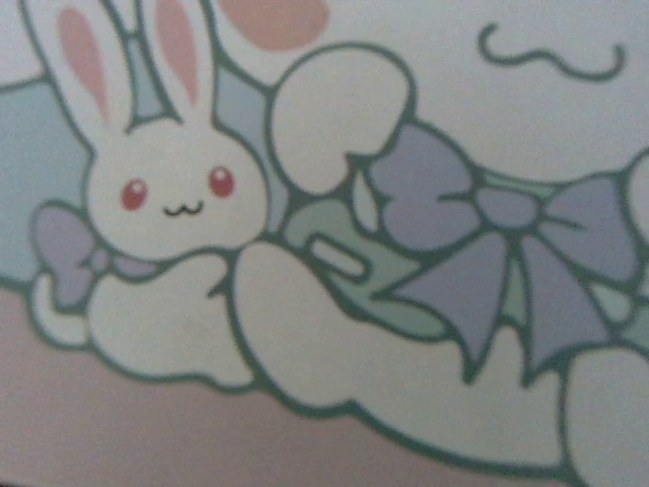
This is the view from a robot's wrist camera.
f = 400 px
In camera coordinates, the spot at pixel (508,453) has a depth of 6 cm.
The range from the camera to the spot at pixel (503,444) is 6 cm.
